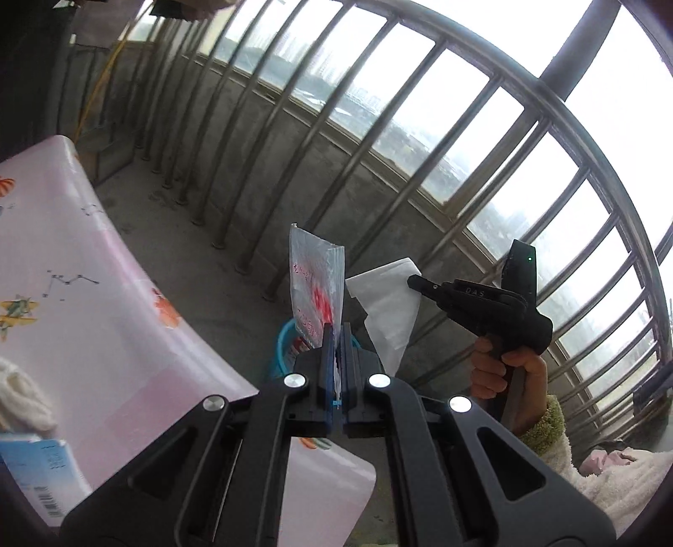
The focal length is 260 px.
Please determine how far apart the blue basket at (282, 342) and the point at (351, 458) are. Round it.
My estimate is 42 cm.
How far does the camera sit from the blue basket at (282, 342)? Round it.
It's about 62 cm away.
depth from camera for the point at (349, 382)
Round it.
The depth is 8 cm.
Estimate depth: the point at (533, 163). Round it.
Roughly 50 cm.
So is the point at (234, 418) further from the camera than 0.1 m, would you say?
Nope.
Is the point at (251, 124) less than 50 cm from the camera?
Nope.
